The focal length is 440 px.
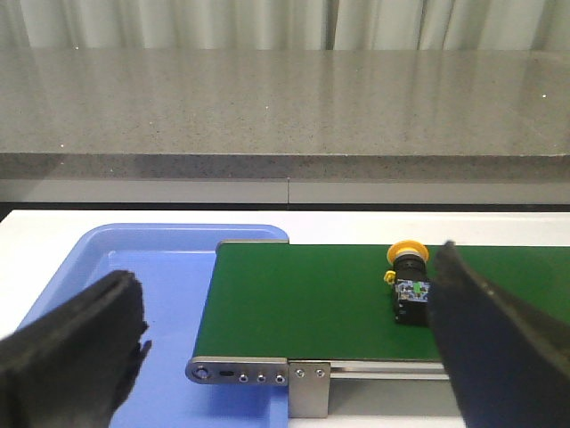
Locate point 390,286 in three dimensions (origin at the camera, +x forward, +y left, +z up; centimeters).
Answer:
(41.4, -9.9, -8.5)

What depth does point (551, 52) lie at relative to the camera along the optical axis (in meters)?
1.063

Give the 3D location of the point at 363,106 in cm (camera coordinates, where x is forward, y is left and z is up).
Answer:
(76.4, -13.6, 15.6)

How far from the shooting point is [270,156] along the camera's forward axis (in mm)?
601

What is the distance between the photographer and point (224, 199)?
0.641 meters

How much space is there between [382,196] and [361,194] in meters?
0.031

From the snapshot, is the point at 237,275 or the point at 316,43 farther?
the point at 316,43

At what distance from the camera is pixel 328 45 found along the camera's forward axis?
1.075m

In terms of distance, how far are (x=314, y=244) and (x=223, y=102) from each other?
40.3 centimetres

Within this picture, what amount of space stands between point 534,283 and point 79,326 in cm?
43.2

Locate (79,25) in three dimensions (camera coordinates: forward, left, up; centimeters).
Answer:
(106.0, 49.2, 40.7)

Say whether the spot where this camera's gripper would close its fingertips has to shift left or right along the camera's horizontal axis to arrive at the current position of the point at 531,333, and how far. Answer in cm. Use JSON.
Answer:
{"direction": "right", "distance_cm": 4.3}

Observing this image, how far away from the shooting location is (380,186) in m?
0.627

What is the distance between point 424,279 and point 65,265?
383 millimetres

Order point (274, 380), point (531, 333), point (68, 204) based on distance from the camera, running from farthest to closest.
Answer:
point (68, 204) > point (274, 380) > point (531, 333)

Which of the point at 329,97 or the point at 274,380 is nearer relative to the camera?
the point at 274,380

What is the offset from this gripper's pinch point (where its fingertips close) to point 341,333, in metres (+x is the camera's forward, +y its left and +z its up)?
(0.251, -0.047, -0.081)

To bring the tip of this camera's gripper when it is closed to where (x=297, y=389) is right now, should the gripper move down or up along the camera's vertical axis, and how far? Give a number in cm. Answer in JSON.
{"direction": "down", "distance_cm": 12.4}

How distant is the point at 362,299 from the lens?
40.1 cm

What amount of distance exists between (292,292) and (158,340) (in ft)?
0.491

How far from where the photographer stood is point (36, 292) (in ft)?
1.636

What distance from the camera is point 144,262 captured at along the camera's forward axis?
0.545 meters

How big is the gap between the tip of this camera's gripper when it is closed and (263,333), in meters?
0.262

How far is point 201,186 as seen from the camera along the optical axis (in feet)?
2.059

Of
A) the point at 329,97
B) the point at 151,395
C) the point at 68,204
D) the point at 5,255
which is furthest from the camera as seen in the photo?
the point at 329,97

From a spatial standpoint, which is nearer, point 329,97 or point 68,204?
point 68,204

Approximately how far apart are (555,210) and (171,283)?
0.549m
